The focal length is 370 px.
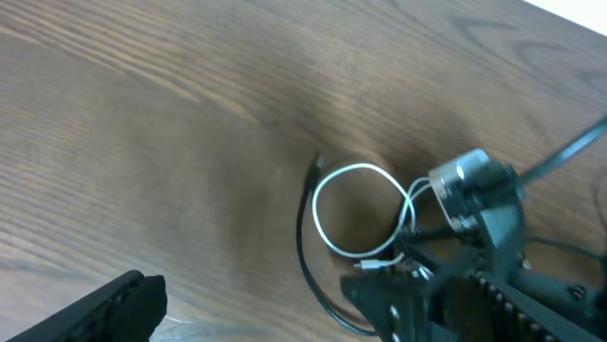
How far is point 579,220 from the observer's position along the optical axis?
0.422 meters

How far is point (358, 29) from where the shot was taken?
44.7cm

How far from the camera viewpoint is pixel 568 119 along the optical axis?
475 mm

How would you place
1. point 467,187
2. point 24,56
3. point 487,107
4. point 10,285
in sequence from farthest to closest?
point 487,107 → point 24,56 → point 10,285 → point 467,187

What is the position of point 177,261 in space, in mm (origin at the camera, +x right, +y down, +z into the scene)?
(-106, 76, 313)

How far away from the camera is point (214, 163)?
34.9 cm

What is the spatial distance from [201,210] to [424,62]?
31.9 centimetres

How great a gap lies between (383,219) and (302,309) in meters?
0.116

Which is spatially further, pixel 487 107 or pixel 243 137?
pixel 487 107

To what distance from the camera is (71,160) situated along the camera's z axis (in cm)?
32.2

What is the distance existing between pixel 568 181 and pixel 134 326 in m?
0.507

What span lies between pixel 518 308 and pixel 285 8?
426 millimetres

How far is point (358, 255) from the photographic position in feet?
1.139

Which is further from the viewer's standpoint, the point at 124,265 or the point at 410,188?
the point at 410,188

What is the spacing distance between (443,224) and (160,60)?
334mm

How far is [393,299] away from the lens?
0.226 m

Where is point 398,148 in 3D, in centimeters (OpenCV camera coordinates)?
(10.3, -2.4, 40.0)

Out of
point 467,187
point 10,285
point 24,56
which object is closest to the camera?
point 467,187

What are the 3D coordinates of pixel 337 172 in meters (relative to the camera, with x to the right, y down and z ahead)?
(0.034, 0.002, 0.369)

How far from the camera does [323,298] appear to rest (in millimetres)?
330

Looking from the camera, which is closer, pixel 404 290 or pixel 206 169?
pixel 404 290

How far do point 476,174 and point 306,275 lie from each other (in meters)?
0.180

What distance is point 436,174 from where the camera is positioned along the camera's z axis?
0.717ft
